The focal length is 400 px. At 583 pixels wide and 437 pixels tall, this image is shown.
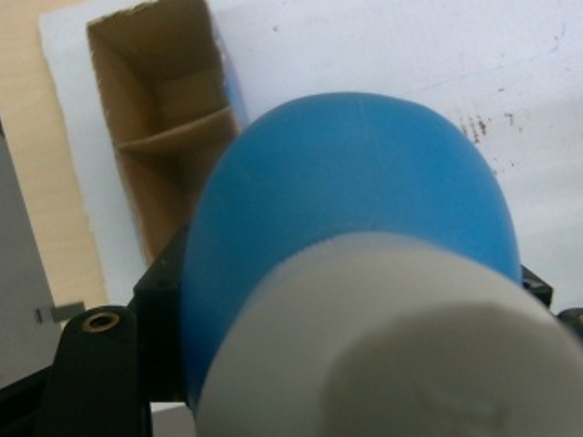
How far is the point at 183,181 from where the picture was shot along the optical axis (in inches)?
18.02

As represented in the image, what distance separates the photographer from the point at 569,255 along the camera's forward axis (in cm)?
46.9

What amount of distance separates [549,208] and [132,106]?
47.2cm

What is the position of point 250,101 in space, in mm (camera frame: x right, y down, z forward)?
(-48, -138, 465)

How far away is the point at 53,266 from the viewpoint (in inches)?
19.69

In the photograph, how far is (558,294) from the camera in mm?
472

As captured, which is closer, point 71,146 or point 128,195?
point 128,195

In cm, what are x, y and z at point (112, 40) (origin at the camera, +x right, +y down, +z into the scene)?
(-15.7, -15.6, 34.2)

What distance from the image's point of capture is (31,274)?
116.2 centimetres

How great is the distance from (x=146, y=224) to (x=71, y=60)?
0.288 m

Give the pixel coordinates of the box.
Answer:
(163, 148)

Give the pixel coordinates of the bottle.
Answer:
(354, 208)

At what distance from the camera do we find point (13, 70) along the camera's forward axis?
1.587 feet

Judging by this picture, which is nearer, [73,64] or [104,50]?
[104,50]

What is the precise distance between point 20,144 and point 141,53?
231 millimetres

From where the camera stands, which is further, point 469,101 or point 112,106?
point 469,101

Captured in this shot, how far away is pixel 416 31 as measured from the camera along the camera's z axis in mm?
457

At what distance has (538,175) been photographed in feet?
1.523

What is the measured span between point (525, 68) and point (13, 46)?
61.6 centimetres
